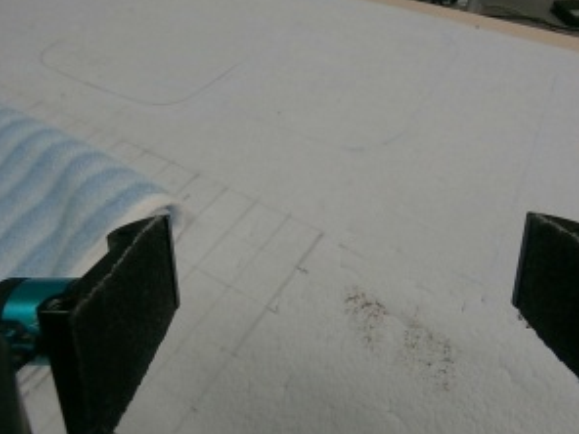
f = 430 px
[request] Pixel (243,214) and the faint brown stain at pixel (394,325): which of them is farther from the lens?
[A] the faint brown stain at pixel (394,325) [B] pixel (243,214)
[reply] B
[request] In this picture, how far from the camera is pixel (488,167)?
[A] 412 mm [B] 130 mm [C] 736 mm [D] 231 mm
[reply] D
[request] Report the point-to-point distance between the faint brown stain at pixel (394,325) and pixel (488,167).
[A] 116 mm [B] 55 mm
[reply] A
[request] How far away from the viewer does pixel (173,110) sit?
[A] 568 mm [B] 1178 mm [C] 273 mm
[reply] C
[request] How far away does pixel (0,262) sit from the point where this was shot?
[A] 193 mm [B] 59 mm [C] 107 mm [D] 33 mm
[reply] A
